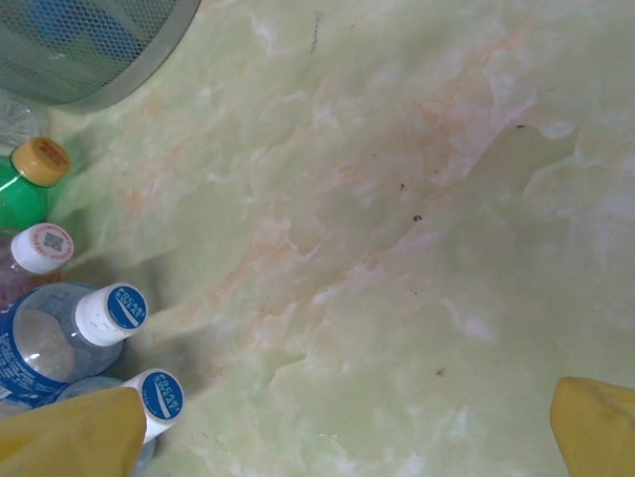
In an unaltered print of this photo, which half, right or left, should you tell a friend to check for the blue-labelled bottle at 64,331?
Left
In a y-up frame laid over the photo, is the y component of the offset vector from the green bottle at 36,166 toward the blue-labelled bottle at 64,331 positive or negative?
Negative
